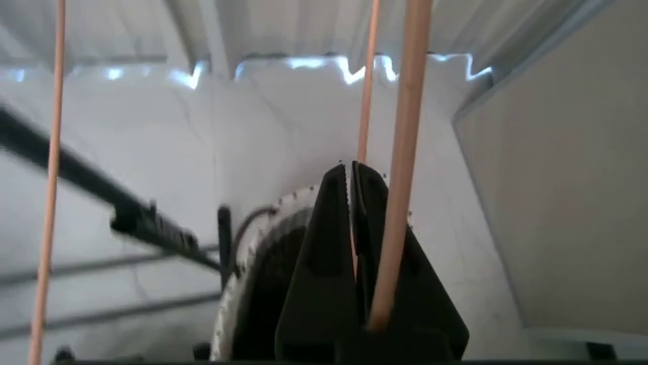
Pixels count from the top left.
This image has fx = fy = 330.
How far does the spot at (441,258) sit from the spot at (105,329) (centimeters)? Return JSON.

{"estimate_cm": 105}

How far is the spot at (319,163) away from the spot at (509,225) (centimeters)? Return JSON.

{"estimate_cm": 68}

Can you tell if the spot at (128,322) is closer to the camera than the spot at (101,46)? Return JSON.

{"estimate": true}

